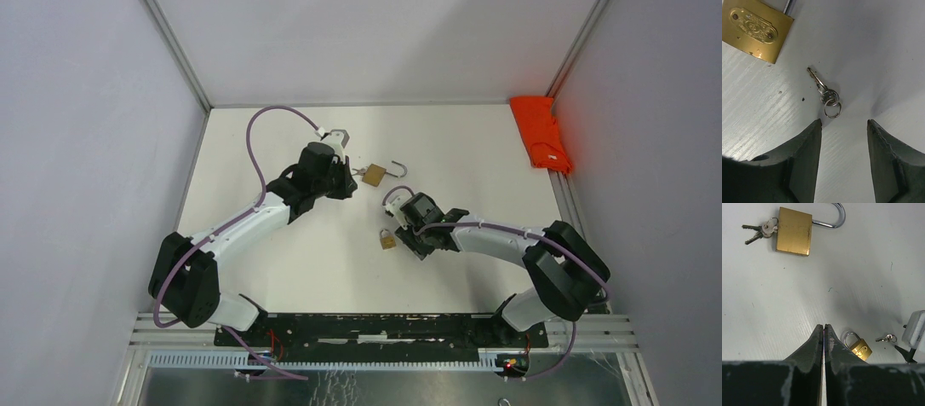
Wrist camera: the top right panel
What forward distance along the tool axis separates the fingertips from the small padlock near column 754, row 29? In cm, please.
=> 1.6 centimetres
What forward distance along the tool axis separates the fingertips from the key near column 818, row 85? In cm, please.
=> 1.5 centimetres
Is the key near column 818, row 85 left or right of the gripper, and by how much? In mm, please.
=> left 19 millimetres
